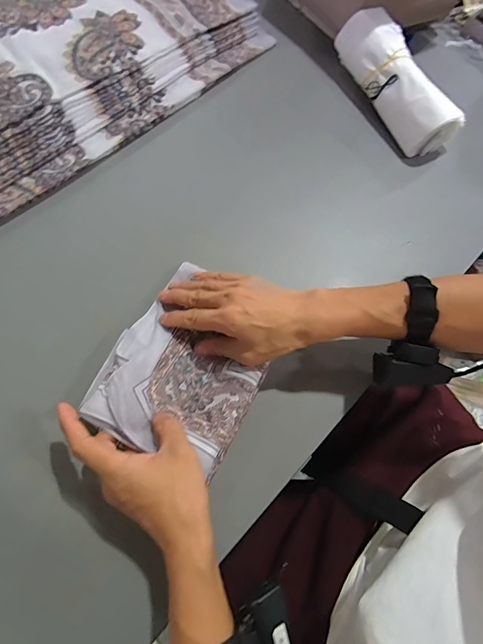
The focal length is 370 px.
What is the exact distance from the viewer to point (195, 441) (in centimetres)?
35.5

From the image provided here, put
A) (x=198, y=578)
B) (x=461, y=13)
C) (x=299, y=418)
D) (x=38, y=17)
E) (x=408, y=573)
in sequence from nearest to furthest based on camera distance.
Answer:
1. (x=198, y=578)
2. (x=408, y=573)
3. (x=299, y=418)
4. (x=38, y=17)
5. (x=461, y=13)

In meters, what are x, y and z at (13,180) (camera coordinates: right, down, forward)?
(-0.306, -0.190, 0.491)

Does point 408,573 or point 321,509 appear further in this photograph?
point 321,509

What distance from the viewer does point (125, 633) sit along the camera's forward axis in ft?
1.116

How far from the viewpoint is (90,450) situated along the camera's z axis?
1.015 ft

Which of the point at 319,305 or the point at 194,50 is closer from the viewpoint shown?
the point at 319,305

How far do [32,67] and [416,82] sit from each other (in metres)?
0.544

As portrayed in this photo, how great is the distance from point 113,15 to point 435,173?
0.554 m

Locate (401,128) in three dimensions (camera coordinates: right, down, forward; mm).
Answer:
(232, -281, 535)

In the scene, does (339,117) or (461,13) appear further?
(461,13)

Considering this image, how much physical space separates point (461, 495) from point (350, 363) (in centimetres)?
17.1

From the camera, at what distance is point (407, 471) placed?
0.430 metres

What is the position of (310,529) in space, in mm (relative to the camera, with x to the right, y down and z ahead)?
(85, 254, 453)

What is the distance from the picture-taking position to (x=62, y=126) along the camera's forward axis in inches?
20.27

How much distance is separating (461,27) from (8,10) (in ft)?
2.468

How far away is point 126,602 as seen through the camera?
0.350m

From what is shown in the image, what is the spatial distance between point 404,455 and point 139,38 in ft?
2.319

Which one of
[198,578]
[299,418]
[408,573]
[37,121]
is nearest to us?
[198,578]

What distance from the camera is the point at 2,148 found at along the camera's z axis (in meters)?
0.495

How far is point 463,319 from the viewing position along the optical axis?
0.335 m

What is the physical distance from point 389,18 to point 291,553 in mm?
751

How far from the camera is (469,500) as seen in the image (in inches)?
14.73
